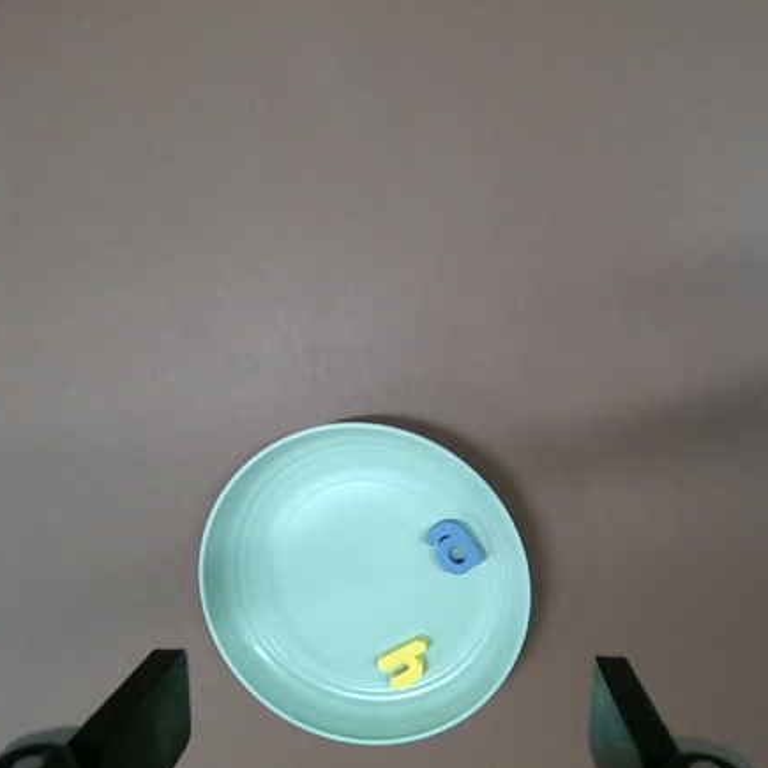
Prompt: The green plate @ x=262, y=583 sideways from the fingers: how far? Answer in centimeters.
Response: left by 9.9 cm

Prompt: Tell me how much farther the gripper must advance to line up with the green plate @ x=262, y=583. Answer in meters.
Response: 0.263 m

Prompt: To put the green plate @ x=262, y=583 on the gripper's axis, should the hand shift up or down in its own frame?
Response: down

